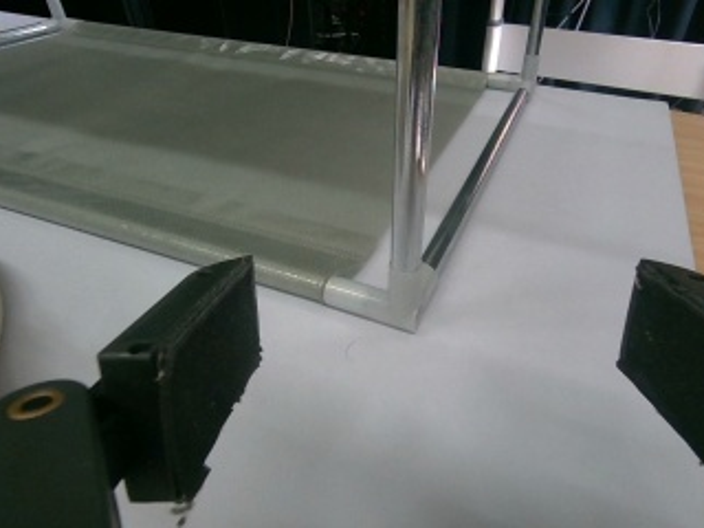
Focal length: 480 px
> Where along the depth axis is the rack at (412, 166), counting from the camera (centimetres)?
The rack at (412, 166) sits about 13.8 centimetres away.
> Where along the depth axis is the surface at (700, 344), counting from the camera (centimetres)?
The surface at (700, 344) sits about 7.2 centimetres away.
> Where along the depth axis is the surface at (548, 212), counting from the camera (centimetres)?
The surface at (548, 212) sits about 22.9 centimetres away.
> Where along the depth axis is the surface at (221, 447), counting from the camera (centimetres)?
The surface at (221, 447) sits about 13.8 centimetres away.
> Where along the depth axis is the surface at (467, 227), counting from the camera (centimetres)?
The surface at (467, 227) sits about 22.1 centimetres away.
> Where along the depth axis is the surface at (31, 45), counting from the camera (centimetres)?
The surface at (31, 45) sits about 46.6 centimetres away.
